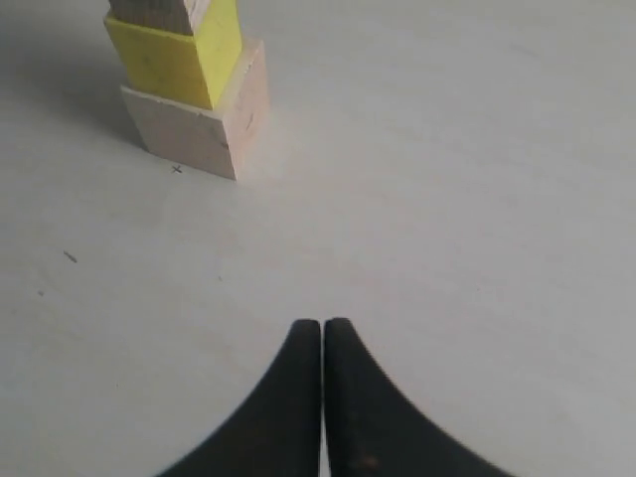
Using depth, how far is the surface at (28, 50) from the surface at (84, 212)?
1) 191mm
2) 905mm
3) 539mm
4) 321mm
1
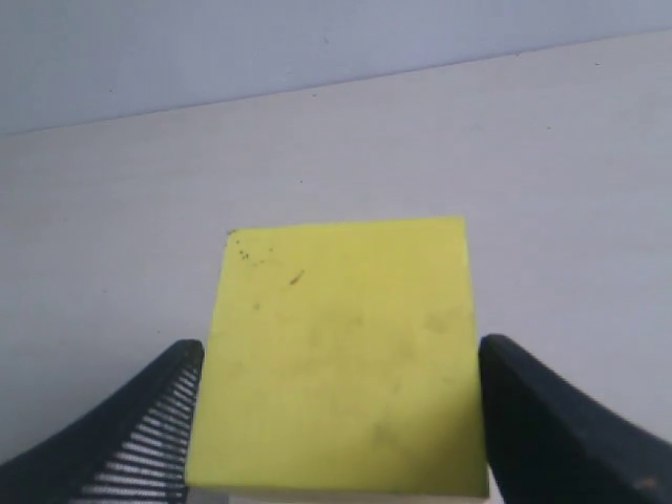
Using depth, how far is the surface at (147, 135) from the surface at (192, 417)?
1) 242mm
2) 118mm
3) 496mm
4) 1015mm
3
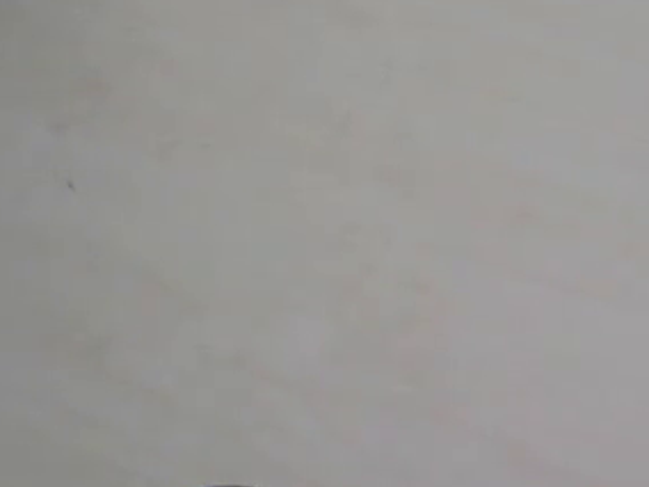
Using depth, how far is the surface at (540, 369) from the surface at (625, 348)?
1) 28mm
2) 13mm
1
